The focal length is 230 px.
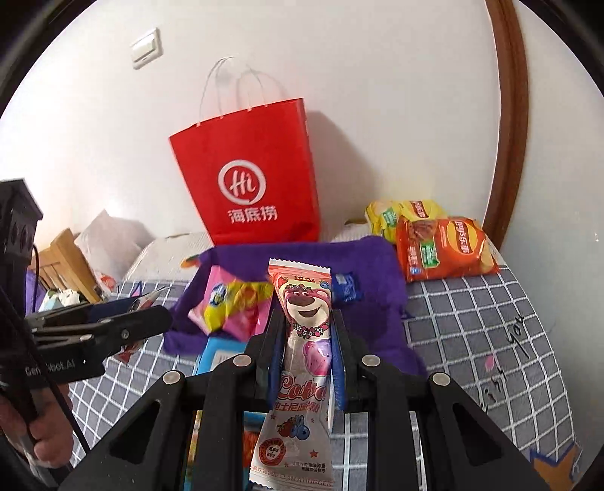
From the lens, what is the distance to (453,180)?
451 millimetres

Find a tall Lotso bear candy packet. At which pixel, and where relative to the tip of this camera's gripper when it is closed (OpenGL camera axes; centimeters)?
[302, 362], offset (-0.3, -0.9, 3.6)

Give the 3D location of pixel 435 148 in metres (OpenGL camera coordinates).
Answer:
(0.281, 0.237, -0.411)

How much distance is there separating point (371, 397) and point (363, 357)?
0.059ft

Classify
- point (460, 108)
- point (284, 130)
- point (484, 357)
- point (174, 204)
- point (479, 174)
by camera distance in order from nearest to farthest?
1. point (484, 357)
2. point (284, 130)
3. point (460, 108)
4. point (479, 174)
5. point (174, 204)

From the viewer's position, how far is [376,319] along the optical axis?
30.3cm

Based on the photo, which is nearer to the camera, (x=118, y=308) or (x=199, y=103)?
(x=118, y=308)

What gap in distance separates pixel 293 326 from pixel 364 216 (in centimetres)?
46.7

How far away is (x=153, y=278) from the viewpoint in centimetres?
45.3

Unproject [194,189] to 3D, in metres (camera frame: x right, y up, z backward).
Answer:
(-0.207, 0.125, -0.380)

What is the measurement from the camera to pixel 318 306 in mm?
112

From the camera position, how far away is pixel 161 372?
0.28 meters

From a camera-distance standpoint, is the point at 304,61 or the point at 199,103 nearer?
the point at 304,61

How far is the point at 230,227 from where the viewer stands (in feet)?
1.43

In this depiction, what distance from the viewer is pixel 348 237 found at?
18.50 inches

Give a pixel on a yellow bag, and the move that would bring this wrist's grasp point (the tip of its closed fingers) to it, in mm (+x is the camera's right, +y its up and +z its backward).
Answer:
(395, 215), offset (165, 116, -279)

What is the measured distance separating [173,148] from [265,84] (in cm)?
21.1

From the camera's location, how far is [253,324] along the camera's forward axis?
313mm

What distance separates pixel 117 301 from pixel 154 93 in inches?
18.97
